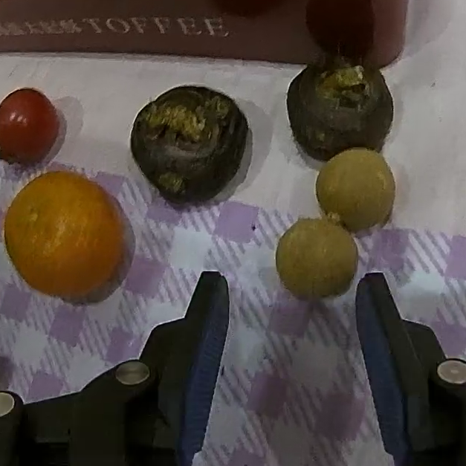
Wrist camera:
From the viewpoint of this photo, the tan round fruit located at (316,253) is 122 millimetres away.
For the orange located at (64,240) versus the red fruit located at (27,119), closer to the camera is the orange.
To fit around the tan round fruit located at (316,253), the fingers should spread 23 millimetres.
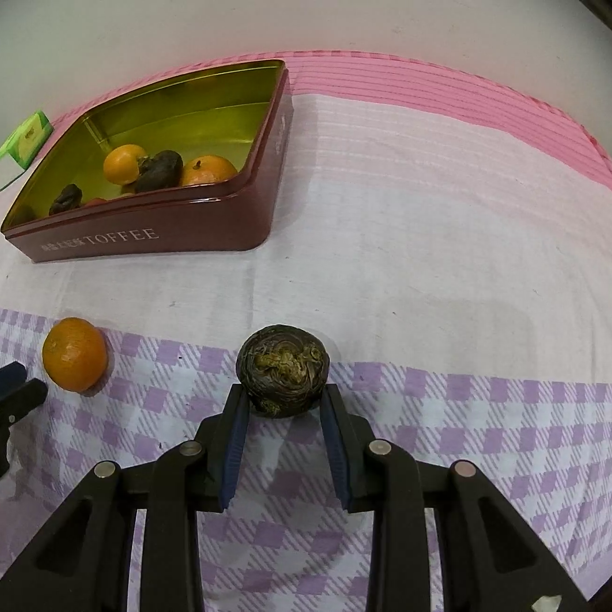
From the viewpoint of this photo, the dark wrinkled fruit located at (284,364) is 110 millimetres away.
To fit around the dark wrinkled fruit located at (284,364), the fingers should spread 36 millimetres.
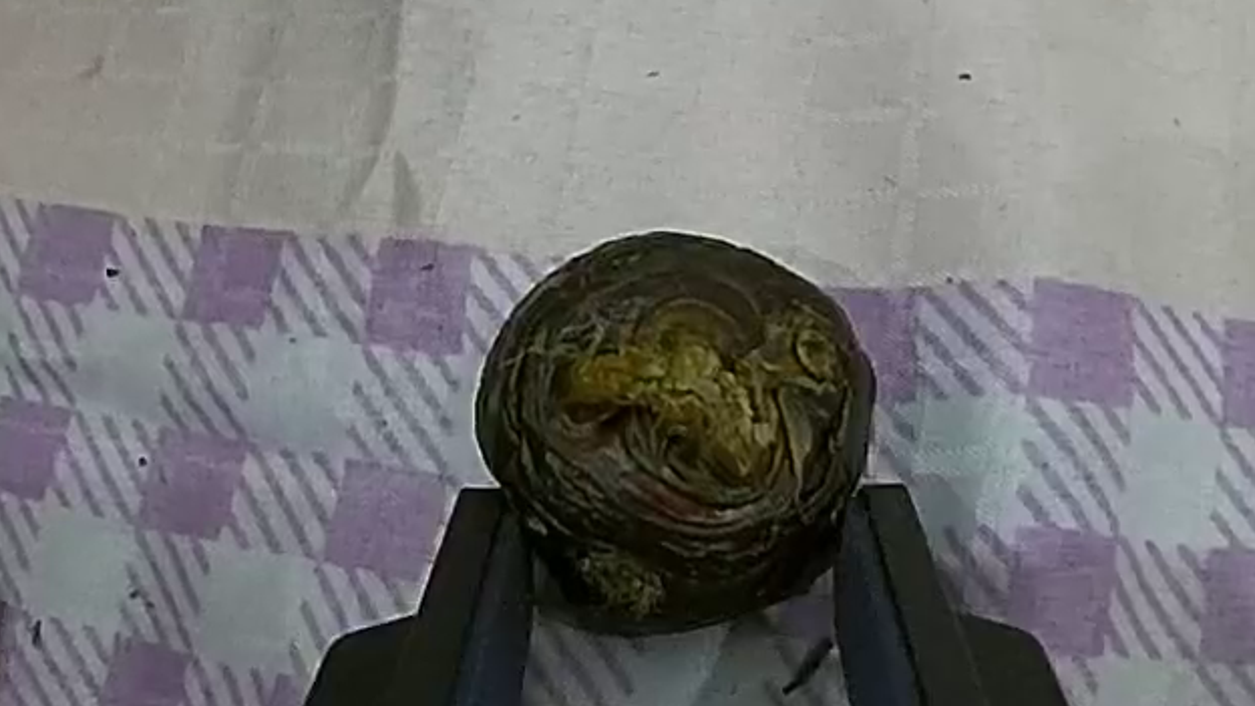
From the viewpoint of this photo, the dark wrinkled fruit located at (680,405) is 111 millimetres away.
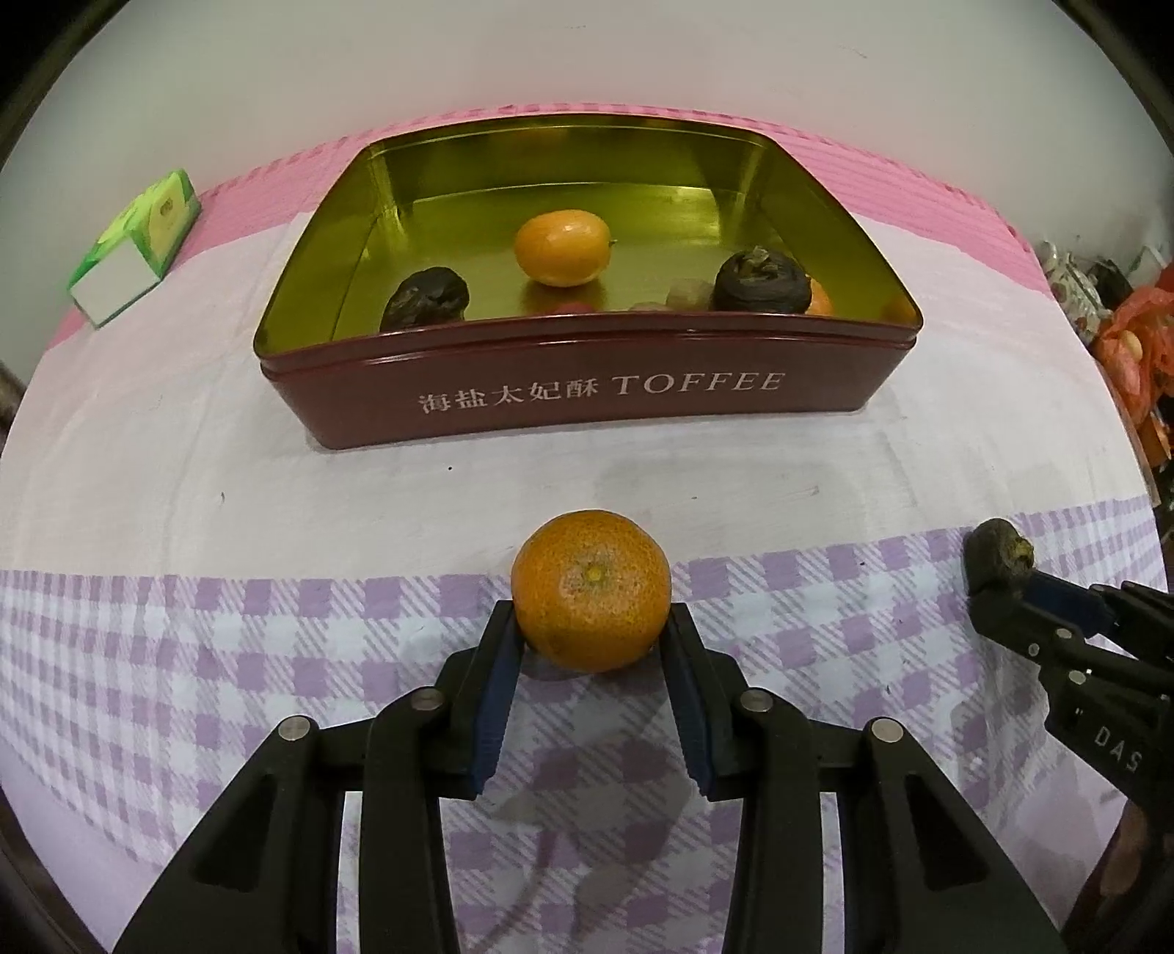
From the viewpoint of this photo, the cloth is 123 millimetres away.
